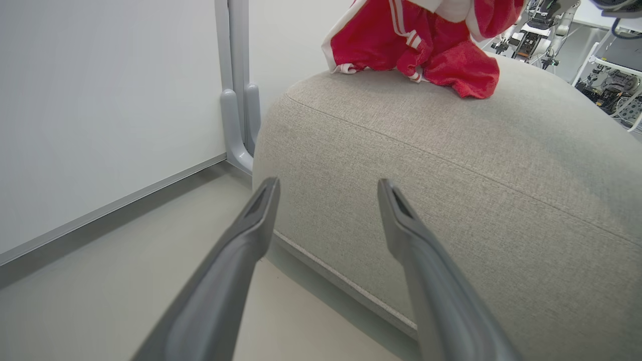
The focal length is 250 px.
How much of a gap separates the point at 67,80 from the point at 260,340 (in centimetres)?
50.8

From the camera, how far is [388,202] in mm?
104

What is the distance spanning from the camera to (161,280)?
0.462 metres

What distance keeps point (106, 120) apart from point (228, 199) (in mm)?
308

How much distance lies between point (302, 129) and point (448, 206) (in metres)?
0.197

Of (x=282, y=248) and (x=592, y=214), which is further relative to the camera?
(x=282, y=248)

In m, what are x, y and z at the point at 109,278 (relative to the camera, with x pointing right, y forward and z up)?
(-0.400, 0.448, -0.167)

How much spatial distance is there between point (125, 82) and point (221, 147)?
260 millimetres

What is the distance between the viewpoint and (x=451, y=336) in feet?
0.200

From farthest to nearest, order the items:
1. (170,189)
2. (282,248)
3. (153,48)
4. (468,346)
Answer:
1. (170,189)
2. (282,248)
3. (153,48)
4. (468,346)

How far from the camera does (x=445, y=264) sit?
0.077m

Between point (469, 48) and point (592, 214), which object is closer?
point (592, 214)

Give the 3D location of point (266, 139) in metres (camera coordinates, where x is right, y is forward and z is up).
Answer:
(-0.082, 0.370, 0.078)

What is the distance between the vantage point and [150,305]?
424 mm

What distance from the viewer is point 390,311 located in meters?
0.351

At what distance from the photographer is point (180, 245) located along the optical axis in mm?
527

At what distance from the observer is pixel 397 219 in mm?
97

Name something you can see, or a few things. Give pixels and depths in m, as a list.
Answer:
- grey post (238, 101): 0.627 m
- grey seat (451, 166): 0.251 m
- clothing (426, 45): 0.327 m
